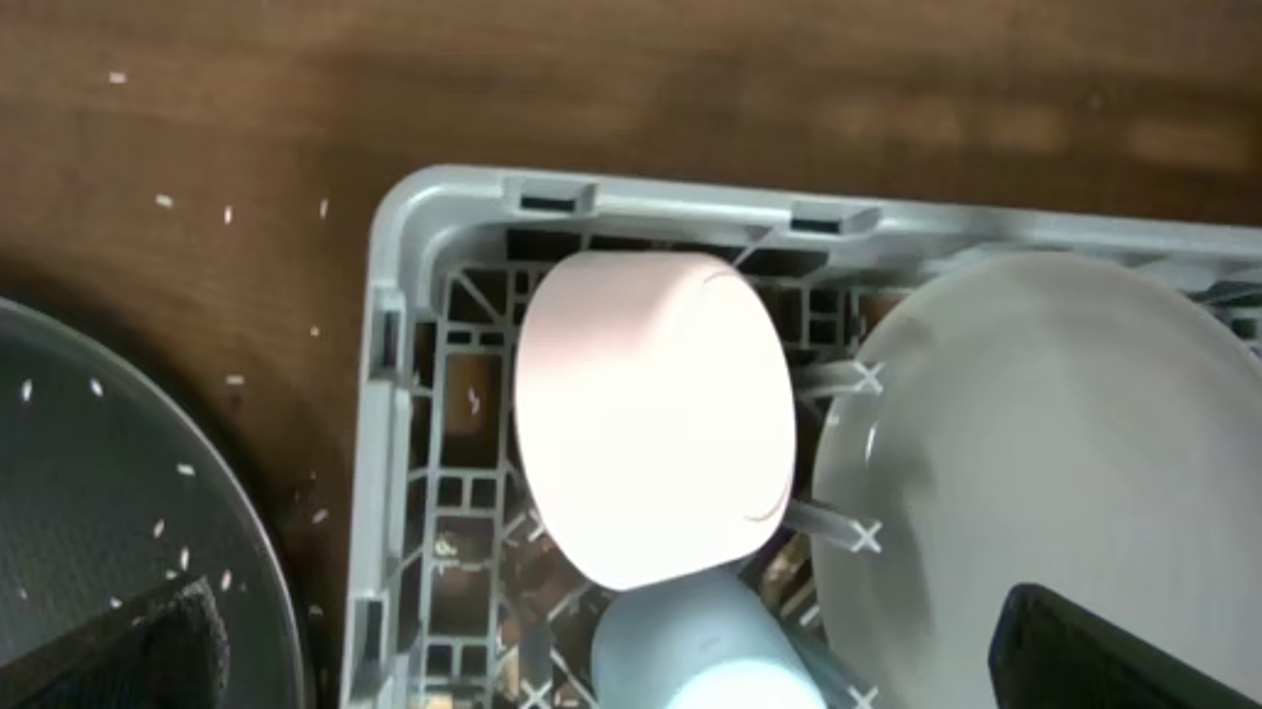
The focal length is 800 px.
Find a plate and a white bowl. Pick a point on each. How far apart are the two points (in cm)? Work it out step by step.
Plate: pixel (1094, 502), depth ≈ 23.0 cm
White bowl: pixel (654, 421), depth ≈ 23.0 cm
Offset across the image ≈ 13.1 cm
Depth offset = 23.0 - 23.0 = 0.0 cm
Distance = √(offset across the image² + depth offset²) = √(13.1² + 0.0²) = 13.1 cm
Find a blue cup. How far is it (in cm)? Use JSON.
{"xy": [715, 688], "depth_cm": 23.4}
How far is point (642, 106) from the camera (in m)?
0.367
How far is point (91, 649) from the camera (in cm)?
7.3
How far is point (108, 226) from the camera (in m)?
0.340
